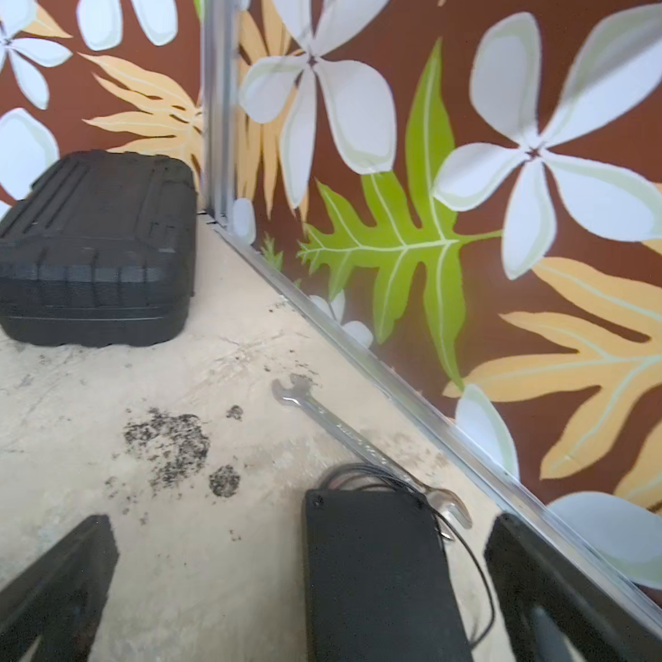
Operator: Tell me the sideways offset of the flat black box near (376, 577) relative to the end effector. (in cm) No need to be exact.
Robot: Right 4 cm.
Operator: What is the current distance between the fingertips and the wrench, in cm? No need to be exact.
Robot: 18 cm.
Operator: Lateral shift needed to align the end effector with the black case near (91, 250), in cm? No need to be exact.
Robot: Left 15 cm.
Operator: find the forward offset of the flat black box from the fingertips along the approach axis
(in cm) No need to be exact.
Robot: 5 cm.
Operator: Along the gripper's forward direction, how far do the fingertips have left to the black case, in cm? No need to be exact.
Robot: 20 cm.
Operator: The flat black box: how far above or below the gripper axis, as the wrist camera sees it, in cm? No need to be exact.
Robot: Down 9 cm.
